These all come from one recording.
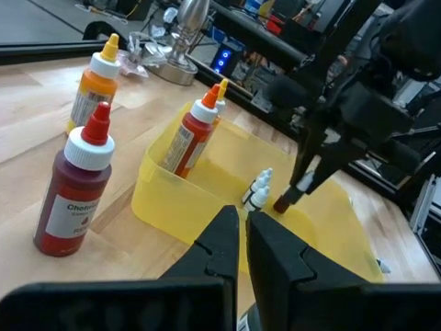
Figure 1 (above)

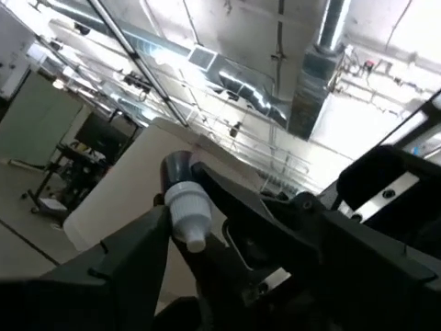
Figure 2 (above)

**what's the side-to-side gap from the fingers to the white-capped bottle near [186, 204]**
22 mm to the left.

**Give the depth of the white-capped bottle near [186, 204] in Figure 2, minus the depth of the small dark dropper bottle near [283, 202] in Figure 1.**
-293 mm.

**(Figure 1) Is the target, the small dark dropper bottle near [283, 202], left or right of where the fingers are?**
Right.

